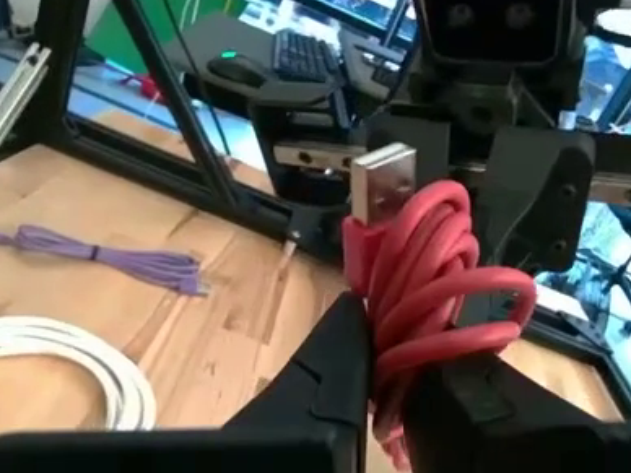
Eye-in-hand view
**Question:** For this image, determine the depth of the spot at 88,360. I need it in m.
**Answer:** 0.358

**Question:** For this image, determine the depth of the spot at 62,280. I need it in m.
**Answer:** 0.427

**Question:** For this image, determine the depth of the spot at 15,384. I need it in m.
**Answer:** 0.335

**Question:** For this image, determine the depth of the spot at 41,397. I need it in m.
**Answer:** 0.334

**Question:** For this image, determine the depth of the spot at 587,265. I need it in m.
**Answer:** 3.156

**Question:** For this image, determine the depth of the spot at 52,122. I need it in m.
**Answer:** 0.581

